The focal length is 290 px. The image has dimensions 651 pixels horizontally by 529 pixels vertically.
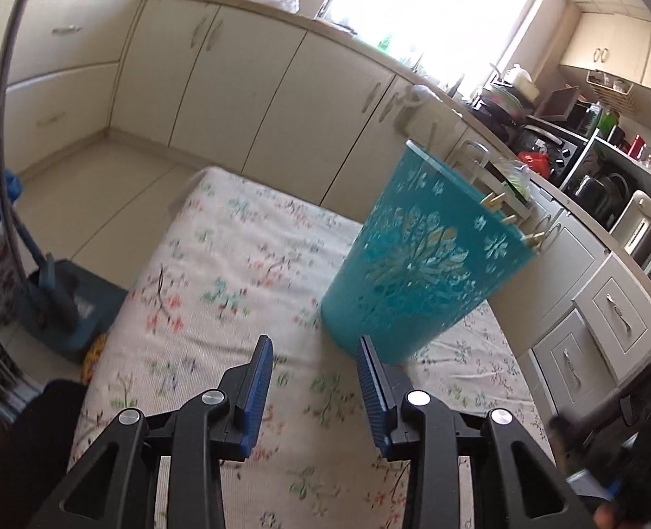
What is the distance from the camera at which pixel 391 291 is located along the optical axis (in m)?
0.192

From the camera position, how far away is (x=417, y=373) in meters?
0.257

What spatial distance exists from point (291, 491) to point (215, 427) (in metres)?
0.105

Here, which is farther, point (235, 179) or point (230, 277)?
point (235, 179)

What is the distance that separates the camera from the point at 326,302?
25.1 centimetres

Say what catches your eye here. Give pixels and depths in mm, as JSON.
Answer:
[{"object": "teal perforated basket", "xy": [421, 258], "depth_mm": 171}, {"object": "floral-clothed table", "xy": [231, 267], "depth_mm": 236}]

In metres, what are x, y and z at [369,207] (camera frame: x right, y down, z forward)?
(0.202, -0.257, 1.265)

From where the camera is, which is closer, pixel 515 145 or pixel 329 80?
pixel 329 80

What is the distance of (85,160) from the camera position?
83.1cm

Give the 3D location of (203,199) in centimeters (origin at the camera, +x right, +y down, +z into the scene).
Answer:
(-13.1, -7.1, 28.3)

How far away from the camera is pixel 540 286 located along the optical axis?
84.9cm

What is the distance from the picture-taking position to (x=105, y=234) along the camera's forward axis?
26.75 inches

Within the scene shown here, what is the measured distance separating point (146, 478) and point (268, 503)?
0.101 metres

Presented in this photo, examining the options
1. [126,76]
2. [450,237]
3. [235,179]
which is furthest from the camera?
[126,76]

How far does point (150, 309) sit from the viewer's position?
16.6cm

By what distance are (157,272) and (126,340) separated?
65 millimetres

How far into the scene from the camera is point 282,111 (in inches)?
39.45

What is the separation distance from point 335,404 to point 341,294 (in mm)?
87
